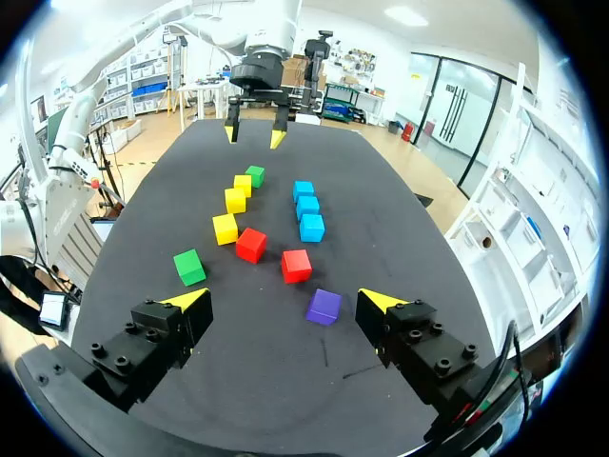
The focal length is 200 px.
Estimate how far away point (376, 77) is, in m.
3.52
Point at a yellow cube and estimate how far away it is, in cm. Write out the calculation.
Location: (225, 224)
Opposite edges: (223, 216), (228, 243)
Apparent size = √((228 − 223)² + (243 − 216)²) = 27 px
Physical size ≈ 3.8 cm
Depth = focal length × physical size / apparent size = 200 × 3.8 / 27 = 28.1 cm
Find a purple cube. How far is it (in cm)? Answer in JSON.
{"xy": [324, 307], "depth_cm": 20.0}
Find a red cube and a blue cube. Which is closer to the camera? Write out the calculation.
Red cube: pixel (297, 268), depth ≈ 23.2 cm
Blue cube: pixel (311, 223), depth ≈ 29.1 cm
Compare the depths: 23.2 < 29.1
Closer to the camera: red cube
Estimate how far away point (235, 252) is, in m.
0.27
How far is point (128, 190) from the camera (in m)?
1.45
